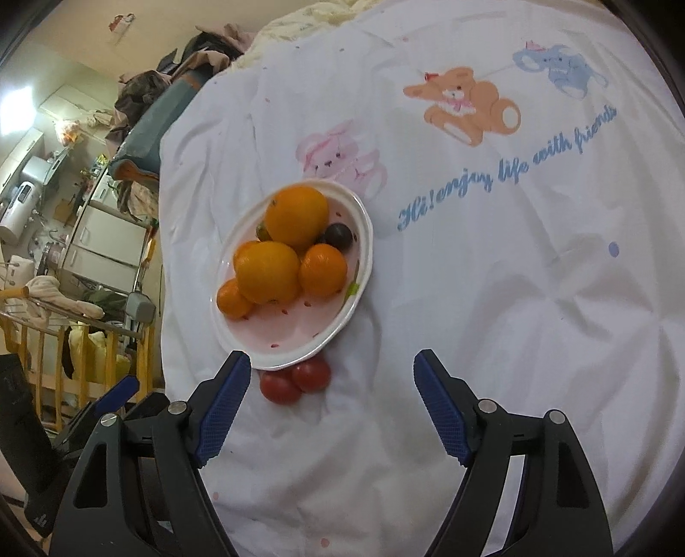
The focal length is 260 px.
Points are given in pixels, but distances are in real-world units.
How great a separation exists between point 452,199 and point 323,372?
166 millimetres

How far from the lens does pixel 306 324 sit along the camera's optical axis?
23.7 cm

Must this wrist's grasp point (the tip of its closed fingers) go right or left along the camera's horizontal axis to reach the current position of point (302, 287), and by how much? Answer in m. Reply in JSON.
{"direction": "left", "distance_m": 0.027}

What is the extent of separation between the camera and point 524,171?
157mm

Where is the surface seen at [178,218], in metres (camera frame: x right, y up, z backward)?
(-0.279, 0.121, -0.409)

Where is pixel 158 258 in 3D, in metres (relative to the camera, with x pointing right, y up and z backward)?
(-1.442, 0.223, -1.846)

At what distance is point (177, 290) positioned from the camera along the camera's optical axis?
1.057 ft

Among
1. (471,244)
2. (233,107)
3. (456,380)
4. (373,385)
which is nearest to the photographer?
(456,380)

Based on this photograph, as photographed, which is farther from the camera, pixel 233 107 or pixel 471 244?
pixel 233 107

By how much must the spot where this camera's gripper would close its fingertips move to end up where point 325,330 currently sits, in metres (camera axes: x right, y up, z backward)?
(-0.007, 0.001, -0.075)

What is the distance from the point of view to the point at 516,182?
161 millimetres

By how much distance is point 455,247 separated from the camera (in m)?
0.171

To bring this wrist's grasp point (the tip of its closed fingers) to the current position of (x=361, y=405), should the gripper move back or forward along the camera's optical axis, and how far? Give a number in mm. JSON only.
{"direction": "forward", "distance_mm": 57}

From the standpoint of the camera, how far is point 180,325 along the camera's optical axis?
29.8 cm

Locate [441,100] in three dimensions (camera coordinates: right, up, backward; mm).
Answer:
(115, 195, -210)

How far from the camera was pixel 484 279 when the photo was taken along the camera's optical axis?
153mm

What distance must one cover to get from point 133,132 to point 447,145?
62.0 cm

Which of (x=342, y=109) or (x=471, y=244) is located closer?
(x=471, y=244)

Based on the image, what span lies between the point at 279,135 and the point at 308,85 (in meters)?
0.126

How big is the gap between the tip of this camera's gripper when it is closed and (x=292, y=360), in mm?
82

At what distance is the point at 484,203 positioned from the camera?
0.545 feet

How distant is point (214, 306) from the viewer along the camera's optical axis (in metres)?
0.278

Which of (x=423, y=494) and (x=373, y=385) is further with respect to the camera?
(x=373, y=385)

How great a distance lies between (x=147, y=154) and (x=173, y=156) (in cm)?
6.3

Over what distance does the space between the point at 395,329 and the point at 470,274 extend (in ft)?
0.217

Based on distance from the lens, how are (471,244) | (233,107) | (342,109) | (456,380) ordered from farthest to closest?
1. (233,107)
2. (342,109)
3. (471,244)
4. (456,380)

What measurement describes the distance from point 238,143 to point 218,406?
456 millimetres
